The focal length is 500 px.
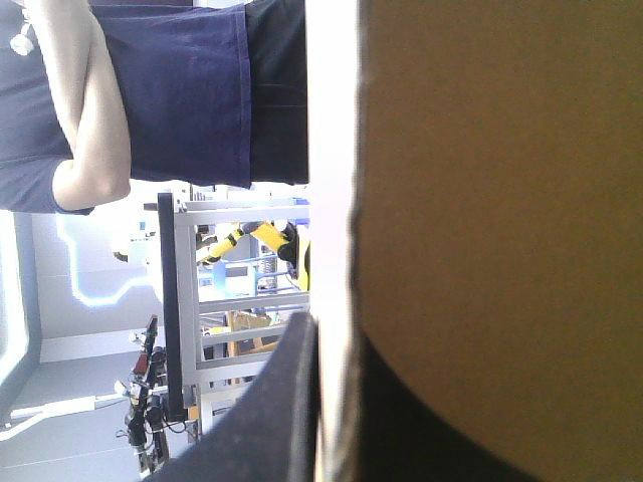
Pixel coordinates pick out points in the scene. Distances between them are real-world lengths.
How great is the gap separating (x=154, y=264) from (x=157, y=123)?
5.852 ft

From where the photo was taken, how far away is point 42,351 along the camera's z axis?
5.142 m

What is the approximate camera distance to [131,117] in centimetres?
94.5

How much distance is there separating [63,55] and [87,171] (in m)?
0.202

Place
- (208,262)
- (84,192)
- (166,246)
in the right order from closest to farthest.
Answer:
(84,192)
(166,246)
(208,262)

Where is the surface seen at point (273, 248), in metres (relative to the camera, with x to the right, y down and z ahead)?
(-0.315, 0.233, 3.572)

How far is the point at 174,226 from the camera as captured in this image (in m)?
1.695

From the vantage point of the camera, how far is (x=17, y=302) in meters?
4.836

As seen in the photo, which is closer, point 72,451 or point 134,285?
point 72,451

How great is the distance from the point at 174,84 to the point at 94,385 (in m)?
4.511

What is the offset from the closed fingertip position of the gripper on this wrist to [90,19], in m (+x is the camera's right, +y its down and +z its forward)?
(-0.406, -0.384, 0.777)

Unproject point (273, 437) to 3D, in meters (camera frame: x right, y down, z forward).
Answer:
(-0.006, 0.030, 0.068)

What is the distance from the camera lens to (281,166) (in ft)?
3.555

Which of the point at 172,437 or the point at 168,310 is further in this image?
the point at 172,437

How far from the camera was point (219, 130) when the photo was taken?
997 mm

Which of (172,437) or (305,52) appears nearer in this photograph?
(305,52)

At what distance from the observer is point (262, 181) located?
1.115 metres

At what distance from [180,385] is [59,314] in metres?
4.051

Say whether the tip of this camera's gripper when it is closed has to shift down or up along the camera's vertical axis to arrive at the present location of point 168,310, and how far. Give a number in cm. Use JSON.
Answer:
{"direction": "down", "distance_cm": 29.7}

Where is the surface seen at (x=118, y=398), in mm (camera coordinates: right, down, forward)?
(-873, 799, 2198)

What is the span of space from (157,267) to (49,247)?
3.083 m

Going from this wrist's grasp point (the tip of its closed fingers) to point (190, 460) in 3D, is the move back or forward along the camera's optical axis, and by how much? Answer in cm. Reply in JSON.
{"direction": "back", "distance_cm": 5.7}

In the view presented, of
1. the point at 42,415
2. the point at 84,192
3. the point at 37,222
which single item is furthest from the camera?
the point at 37,222

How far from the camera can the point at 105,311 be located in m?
5.275

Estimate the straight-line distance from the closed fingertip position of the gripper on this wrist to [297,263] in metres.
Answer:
3.438

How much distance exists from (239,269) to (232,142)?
3.691 metres

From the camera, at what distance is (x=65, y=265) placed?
504.9cm
